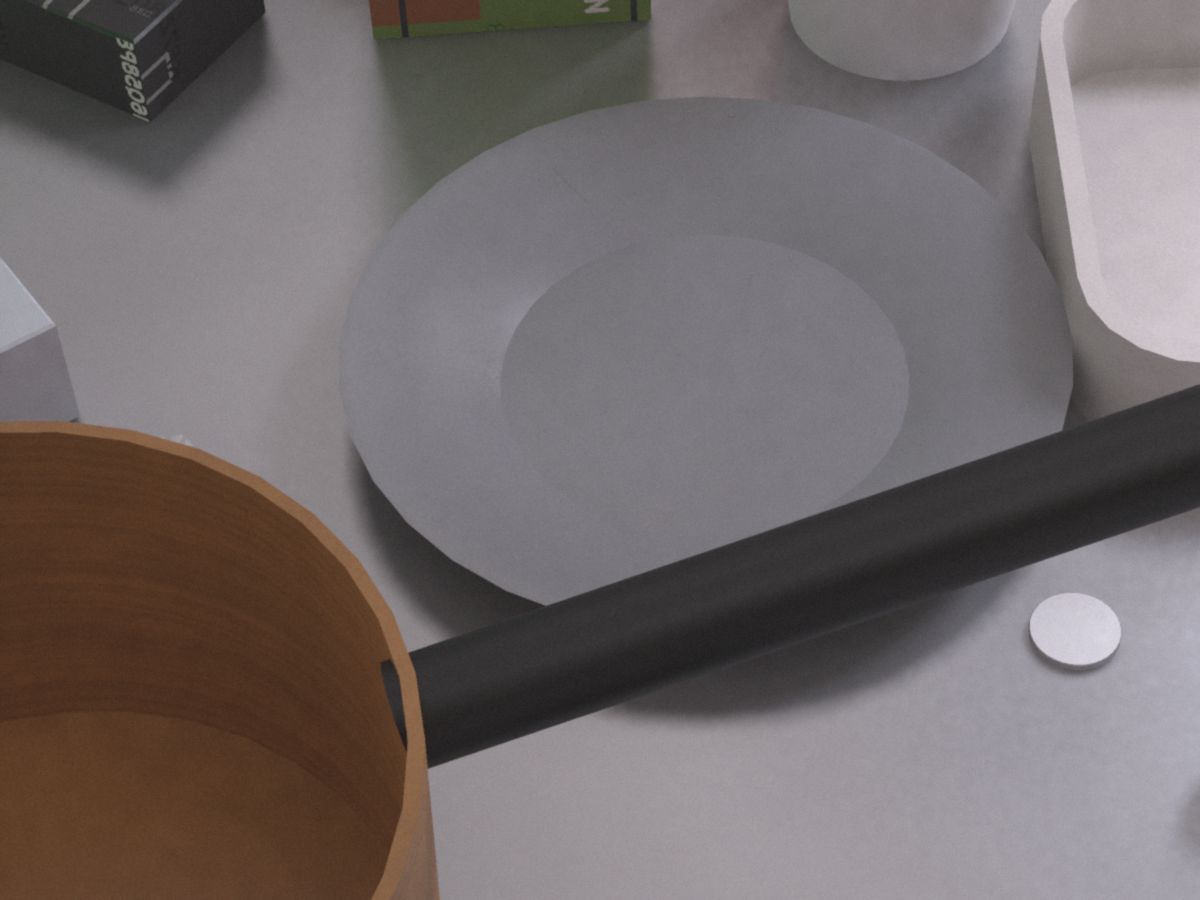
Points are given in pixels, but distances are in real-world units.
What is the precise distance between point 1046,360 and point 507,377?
13.1cm

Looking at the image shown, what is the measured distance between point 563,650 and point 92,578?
0.127 metres

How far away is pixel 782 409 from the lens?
0.658 metres

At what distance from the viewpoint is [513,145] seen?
0.704 m

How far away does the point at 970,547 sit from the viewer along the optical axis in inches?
19.45

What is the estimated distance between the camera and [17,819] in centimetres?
58.8

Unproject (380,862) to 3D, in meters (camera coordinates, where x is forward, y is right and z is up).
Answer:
(0.577, -0.047, -0.088)

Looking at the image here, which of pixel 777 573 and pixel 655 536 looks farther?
pixel 655 536

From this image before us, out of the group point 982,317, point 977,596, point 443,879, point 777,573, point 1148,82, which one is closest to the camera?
point 777,573

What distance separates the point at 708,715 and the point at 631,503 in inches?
2.40

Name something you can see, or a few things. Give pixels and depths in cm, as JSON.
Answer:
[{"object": "plate", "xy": [688, 337], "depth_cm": 67.5}]

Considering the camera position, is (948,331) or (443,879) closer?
(443,879)

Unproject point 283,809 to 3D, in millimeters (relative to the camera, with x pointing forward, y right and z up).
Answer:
(587, -68, -78)

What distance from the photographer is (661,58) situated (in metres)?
0.751

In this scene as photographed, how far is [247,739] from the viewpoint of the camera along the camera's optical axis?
1.967ft

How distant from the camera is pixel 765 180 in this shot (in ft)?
2.303

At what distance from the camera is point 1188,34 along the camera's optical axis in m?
0.728
